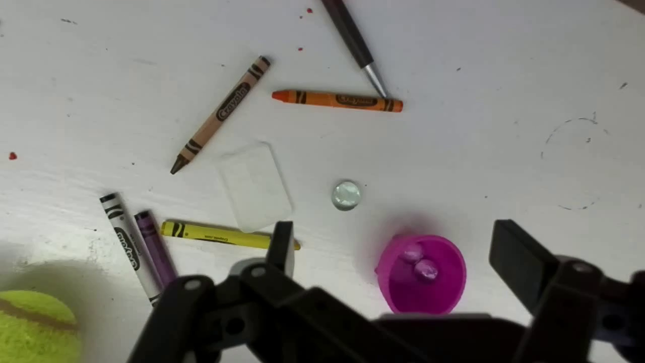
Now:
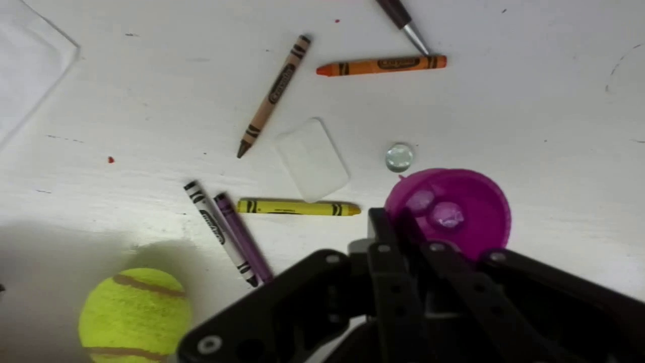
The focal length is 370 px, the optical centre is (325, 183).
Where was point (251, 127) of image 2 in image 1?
[192, 142]
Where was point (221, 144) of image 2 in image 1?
[154, 157]
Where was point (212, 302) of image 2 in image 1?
[111, 340]
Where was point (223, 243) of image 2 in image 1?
[137, 269]
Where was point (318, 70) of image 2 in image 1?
[274, 94]
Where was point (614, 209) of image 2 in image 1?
hidden
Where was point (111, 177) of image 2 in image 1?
[9, 176]
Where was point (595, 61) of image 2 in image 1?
[534, 129]
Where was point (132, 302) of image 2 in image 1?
[1, 333]
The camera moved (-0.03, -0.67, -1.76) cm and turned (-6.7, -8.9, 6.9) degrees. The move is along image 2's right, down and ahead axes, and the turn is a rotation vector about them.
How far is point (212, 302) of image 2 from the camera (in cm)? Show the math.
Same point in image 1: (111, 340)
Lens distortion: small
Without the rotation = (111, 340) rotated by (6.7, 8.9, -6.9) degrees = (204, 301)
Shift in x = 204 - 212 = -8 px, too small to triangulate
Estimated depth ≈ 28.1 cm
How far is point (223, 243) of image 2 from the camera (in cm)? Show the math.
Same point in image 1: (137, 269)
Lens distortion: small
Without the rotation = (137, 269) rotated by (6.7, 8.9, -6.9) degrees = (216, 237)
Shift in x = 216 - 223 = -7 px, too small to triangulate
Estimated depth ≈ 26.5 cm
